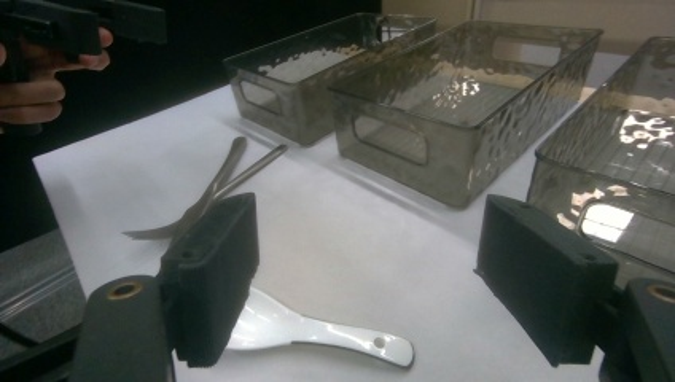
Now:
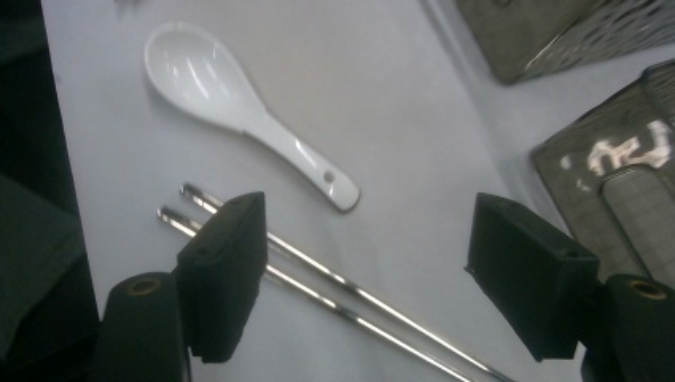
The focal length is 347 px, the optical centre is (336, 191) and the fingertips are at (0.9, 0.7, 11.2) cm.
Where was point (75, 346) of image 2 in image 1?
out of view
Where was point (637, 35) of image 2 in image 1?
[520, 138]
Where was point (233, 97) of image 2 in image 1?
[272, 320]
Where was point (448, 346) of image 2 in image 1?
out of view
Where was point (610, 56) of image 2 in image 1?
[516, 157]
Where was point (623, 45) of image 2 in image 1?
[517, 147]
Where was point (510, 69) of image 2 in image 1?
[458, 197]
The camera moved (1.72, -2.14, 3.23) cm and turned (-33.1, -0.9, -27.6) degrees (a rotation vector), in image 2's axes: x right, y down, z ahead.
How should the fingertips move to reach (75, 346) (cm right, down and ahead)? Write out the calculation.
In image 1: out of view, so can't triangulate
Depth by eye ≈ 19.5 cm
Right of the camera ≈ -14.8 cm
Down from the camera ≈ 8.8 cm
From the fingertips = (right, down, depth) - fingertips = (-14.8, 8.8, 19.5) - (0.9, 0.7, 11.2) = (-15.7, 8.1, 8.3) cm
Would closing now pinch that exact spot? no
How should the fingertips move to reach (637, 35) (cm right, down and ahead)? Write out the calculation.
In image 1: (520, 138)
Lens distortion: small, but there's too little parallax to triangulate reliably
Depth by eye ≈ 22.3 cm
Right of the camera ≈ 19.5 cm
Down from the camera ≈ -10.1 cm
From the fingertips = (right, down, depth) - fingertips = (19.5, -10.1, 22.3) - (0.9, 0.7, 11.2) = (18.6, -10.8, 11.1) cm
Would closing now pinch that exact spot? no
